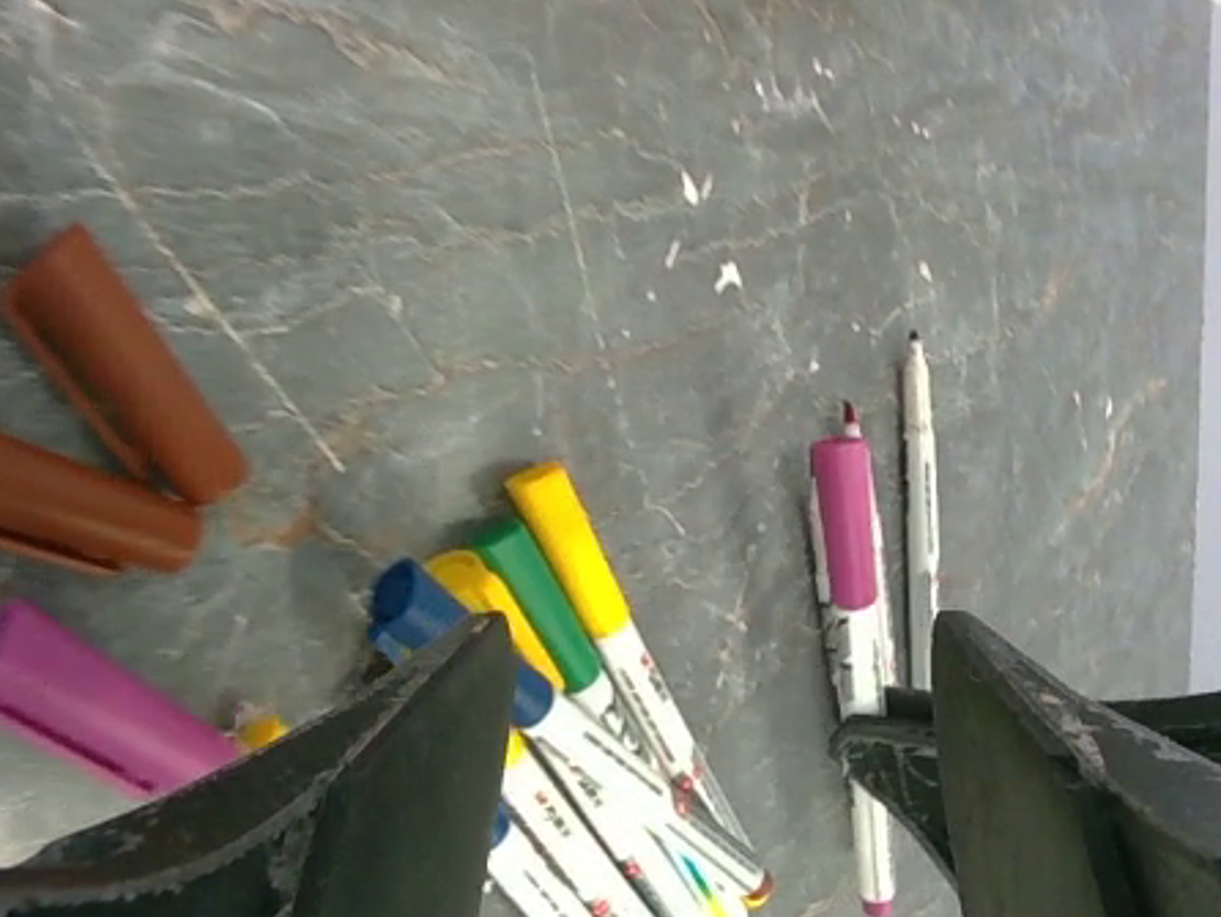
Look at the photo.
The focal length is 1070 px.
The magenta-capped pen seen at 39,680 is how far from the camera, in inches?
The camera is separated from the magenta-capped pen seen at 39,680 by 5.5 inches.
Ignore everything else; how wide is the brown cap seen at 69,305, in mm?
The brown cap seen at 69,305 measures 15 millimeters across.
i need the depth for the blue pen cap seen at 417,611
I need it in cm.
The z-distance from the camera to the blue pen cap seen at 417,611 is 17.3 centimeters.
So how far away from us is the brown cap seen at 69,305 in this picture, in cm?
The brown cap seen at 69,305 lies at roughly 14.1 centimeters from the camera.
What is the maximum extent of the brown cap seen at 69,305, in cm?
The length of the brown cap seen at 69,305 is about 3.9 centimeters.
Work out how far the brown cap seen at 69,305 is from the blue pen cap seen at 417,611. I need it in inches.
The real-world distance between the brown cap seen at 69,305 and the blue pen cap seen at 417,611 is approximately 2.6 inches.
